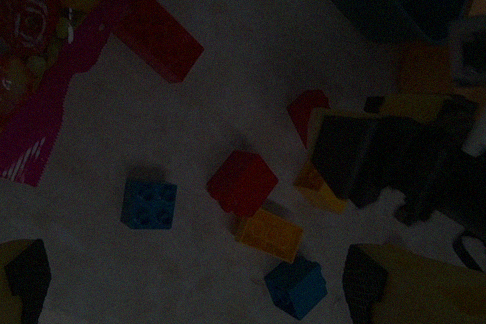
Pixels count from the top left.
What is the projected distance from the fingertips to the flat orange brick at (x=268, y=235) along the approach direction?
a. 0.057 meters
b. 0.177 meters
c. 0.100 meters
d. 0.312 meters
b
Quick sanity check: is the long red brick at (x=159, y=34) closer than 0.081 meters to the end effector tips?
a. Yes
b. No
b
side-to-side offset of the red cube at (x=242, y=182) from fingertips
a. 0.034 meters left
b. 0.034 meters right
b
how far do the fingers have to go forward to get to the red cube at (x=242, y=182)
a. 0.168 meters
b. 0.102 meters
a
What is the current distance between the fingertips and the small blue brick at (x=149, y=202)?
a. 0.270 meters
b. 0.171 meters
b
